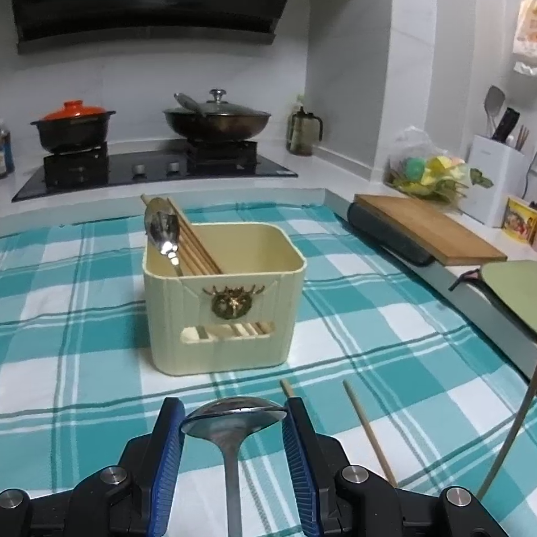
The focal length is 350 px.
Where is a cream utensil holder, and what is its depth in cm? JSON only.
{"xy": [260, 259], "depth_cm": 44.3}
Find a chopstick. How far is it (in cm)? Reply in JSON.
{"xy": [358, 408], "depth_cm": 35.2}
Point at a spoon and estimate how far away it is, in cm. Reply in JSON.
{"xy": [226, 423], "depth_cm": 10.6}
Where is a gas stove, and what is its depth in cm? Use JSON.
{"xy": [90, 169], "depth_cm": 85.6}
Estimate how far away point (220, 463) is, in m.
0.297
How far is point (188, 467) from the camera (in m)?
0.291
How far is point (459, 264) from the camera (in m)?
0.516
